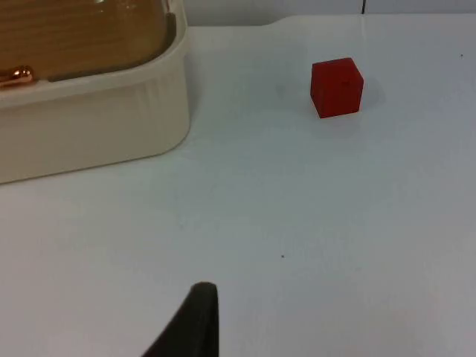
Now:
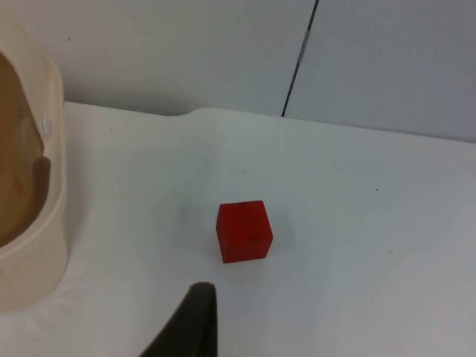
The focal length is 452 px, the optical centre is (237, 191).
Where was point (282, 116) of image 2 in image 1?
[362, 13]
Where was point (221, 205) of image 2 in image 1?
[313, 65]
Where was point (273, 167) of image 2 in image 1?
[358, 51]
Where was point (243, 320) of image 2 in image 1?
[342, 155]
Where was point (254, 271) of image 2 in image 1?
[349, 122]
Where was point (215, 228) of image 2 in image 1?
[309, 94]
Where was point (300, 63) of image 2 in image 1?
out of view
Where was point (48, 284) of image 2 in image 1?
[177, 134]
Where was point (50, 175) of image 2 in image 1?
[176, 23]
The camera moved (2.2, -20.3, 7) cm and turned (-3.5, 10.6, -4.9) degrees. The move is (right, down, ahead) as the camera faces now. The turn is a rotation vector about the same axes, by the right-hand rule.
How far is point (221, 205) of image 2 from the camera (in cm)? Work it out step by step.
Same point in image 1: (313, 65)
Lens distortion: small
With the camera's turn undone = (313, 65) rotated by (3.5, -10.6, 4.9) degrees = (241, 40)
Parallax in y = 40 − 205 = -165 px
Pixels from centre = 40 − 191 = -151 px
Depth = (focal length × move down − pixels from centre × move ahead) / parallax = (452 × (-20.3) − (-151) × 7) / (-165) = (-9175.6 − (-1057)) / (-165) = -8118.6 / (-165) = 49.2 cm
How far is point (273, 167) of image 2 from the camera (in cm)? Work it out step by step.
Same point in image 1: (358, 51)
Lens distortion: small
With the camera's turn undone = (358, 51) rotated by (3.5, -10.6, 4.9) degrees = (286, 33)
Parallax in y = 33 − 167 = -134 px
Pixels from centre = 33 − 191 = -158 px
Depth = (focal length × move down − pixels from centre × move ahead) / parallax = (452 × (-20.3) − (-158) × 7) / (-134) = (-9175.6 − (-1106)) / (-134) = -8069.6 / (-134) = 60.2 cm
